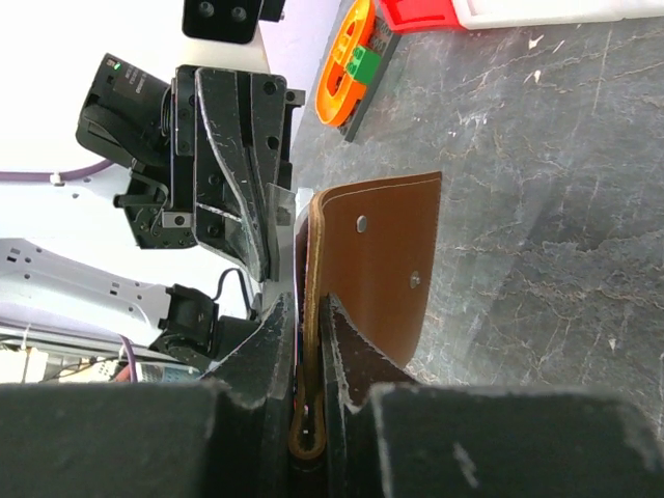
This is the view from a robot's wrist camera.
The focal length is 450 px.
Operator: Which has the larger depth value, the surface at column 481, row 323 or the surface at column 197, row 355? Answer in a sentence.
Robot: From the camera's viewpoint, the farther of the surface at column 481, row 323 and the surface at column 197, row 355 is the surface at column 197, row 355.
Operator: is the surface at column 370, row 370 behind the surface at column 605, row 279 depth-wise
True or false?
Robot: false
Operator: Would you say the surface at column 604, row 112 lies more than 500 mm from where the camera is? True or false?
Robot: false
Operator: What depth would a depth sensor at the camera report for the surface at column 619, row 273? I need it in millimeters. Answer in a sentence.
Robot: Relative to the camera, the surface at column 619, row 273 sits at a depth of 191 mm.
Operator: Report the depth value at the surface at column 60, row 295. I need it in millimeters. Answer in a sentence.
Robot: The camera depth at the surface at column 60, row 295 is 466 mm.
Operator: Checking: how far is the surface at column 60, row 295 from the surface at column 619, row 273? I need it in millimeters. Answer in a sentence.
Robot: The direct distance between the surface at column 60, row 295 and the surface at column 619, row 273 works out to 496 mm.
